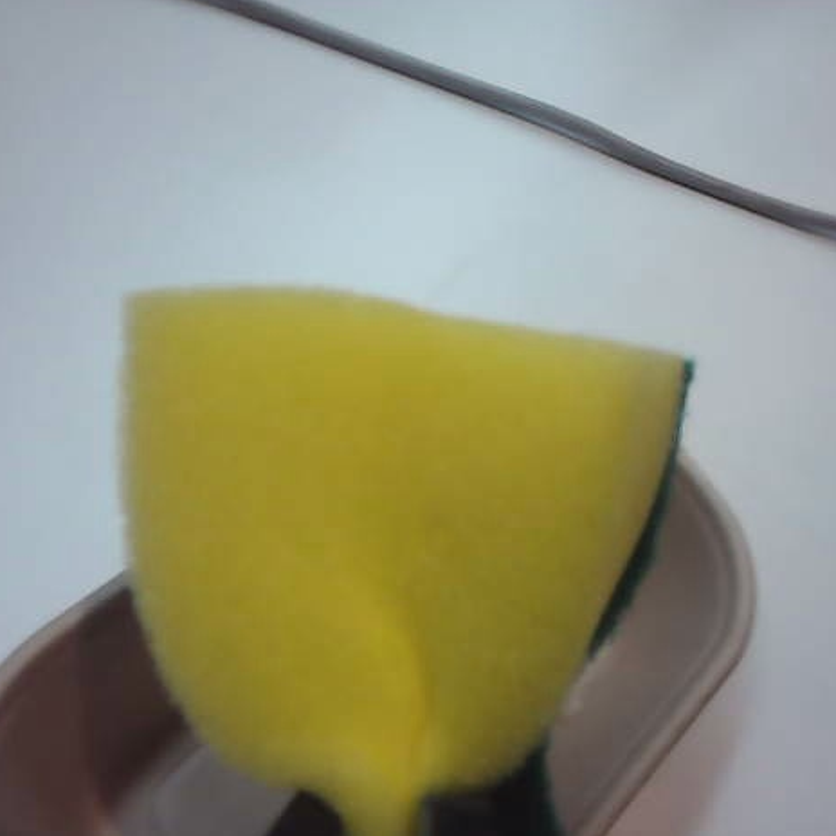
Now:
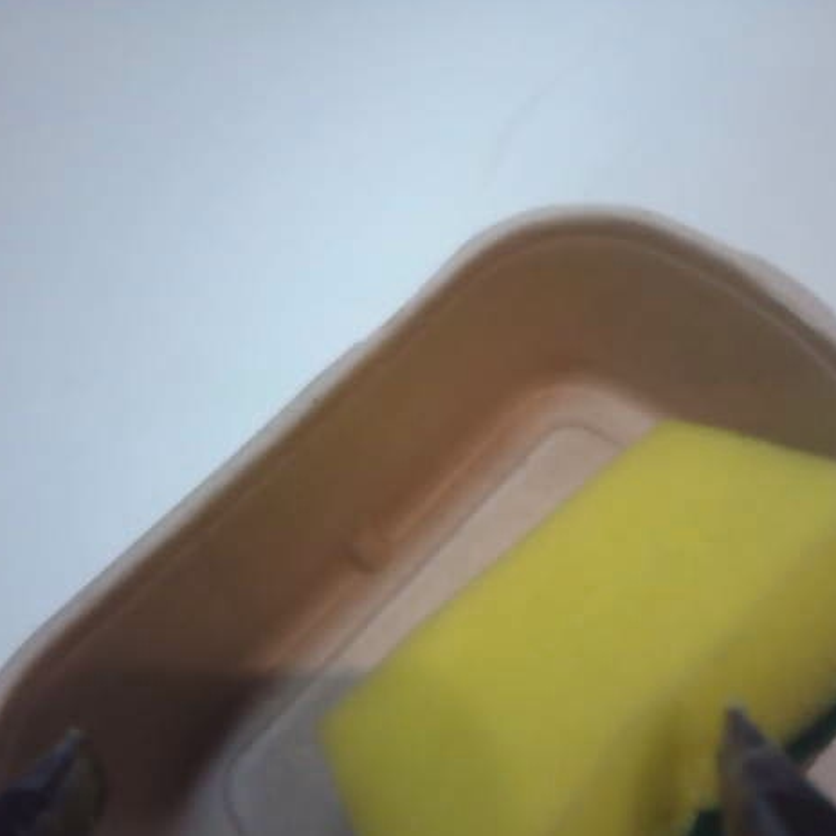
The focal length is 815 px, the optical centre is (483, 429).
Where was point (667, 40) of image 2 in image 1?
[570, 236]
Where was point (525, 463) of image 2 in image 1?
hidden
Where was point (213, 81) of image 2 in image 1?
[207, 199]
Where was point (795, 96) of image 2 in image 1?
[659, 293]
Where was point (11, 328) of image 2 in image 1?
[0, 374]
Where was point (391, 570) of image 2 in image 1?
hidden
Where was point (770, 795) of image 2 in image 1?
on the gripper
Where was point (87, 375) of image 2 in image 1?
[68, 423]
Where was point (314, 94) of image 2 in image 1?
[293, 225]
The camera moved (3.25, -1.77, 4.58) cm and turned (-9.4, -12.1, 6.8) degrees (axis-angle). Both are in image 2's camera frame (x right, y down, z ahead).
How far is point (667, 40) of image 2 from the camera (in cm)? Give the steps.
In image 1: (570, 236)
Lens distortion: small
Without the rotation = (570, 236) rotated by (9.4, 12.1, -6.8) degrees = (726, 54)
Disparity in x = 726 - 667 = 59 px
Pixels from centre = 726 - 483 = 243 px
Depth = (focal length * move right - pixels from centre * move ahead) / disparity = (815 * 3.25 - 243 * 4.58) / 59 = (2648.75 - 1112.94) / 59 = 1535.81 / 59 = 26.0 cm
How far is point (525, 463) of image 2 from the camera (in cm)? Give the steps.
In image 1: hidden, so can't triangulate
Estimated depth ≈ 20.5 cm
